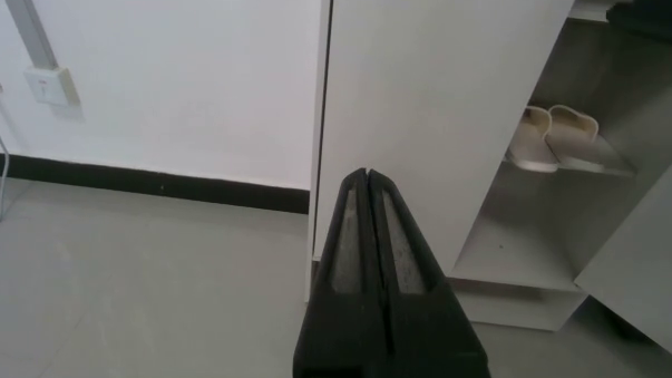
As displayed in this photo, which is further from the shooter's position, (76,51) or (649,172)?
(76,51)

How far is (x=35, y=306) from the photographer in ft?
2.467

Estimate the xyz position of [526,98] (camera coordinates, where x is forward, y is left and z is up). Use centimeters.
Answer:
(48.0, -24.8, 11.8)

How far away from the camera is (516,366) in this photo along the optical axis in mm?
751

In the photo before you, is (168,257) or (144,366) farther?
(168,257)

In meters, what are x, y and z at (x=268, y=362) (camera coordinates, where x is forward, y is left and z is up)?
(0.703, 0.132, -0.337)

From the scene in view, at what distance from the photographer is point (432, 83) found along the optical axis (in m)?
0.474

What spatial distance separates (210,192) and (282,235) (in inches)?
9.21

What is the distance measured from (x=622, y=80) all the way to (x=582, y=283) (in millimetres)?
389

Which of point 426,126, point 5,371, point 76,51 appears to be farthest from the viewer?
point 76,51

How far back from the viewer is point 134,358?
2.245 feet

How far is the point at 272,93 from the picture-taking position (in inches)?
32.32

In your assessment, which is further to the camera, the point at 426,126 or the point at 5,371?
the point at 5,371

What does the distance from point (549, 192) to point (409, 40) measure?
0.629 m

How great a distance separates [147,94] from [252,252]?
0.440 meters

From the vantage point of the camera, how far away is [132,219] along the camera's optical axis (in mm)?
949

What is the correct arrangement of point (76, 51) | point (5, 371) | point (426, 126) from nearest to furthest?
point (426, 126) → point (5, 371) → point (76, 51)

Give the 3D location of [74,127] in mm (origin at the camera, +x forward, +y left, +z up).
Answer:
(919, 652, 152)

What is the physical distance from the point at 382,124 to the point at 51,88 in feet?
2.569

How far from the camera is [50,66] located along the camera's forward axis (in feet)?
2.682

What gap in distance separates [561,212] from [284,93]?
673mm

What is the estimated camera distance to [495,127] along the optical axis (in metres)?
0.509

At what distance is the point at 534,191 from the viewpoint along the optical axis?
0.910m
